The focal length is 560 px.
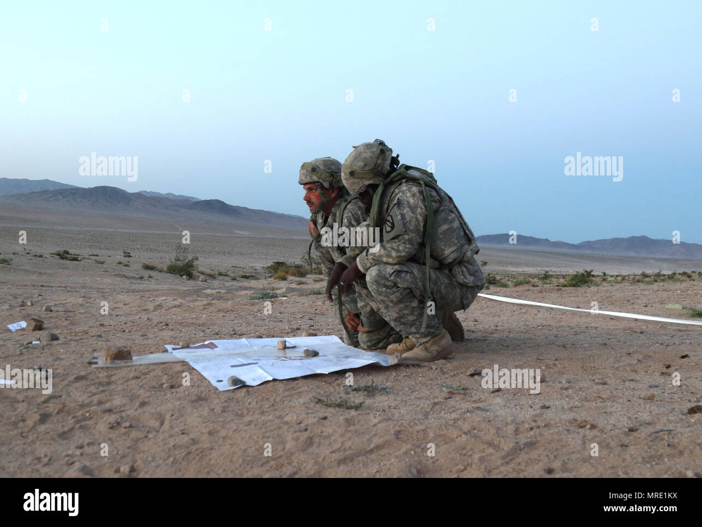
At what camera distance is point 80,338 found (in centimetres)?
495

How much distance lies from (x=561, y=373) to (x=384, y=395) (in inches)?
54.4

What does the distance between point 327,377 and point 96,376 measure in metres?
1.50

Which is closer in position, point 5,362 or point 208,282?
point 5,362

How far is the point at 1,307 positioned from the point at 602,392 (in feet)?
20.9

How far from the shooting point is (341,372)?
392cm

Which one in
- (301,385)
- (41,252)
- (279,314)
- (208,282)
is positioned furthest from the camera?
(41,252)

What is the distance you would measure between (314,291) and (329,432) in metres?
7.33

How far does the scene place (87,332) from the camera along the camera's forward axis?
17.3 ft

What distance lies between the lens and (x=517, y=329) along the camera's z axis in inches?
235

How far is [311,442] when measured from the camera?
8.55 ft

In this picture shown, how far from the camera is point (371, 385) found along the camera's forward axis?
3.63 meters

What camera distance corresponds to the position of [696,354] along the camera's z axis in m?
4.43

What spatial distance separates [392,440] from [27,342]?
348cm

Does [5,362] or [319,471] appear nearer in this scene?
[319,471]

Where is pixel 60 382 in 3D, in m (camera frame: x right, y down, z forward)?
(-1.81, 0.74, 3.51)

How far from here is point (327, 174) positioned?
4.66 meters

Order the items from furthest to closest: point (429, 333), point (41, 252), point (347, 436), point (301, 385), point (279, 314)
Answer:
point (41, 252), point (279, 314), point (429, 333), point (301, 385), point (347, 436)

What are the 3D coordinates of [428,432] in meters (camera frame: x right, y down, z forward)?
(0.37, 0.82, 2.73)

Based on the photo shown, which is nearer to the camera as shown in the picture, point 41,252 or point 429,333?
point 429,333

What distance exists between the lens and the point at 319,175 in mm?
4660

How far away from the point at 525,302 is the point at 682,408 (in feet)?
17.0

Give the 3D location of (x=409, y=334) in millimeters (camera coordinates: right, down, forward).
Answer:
(451, 547, 4325)
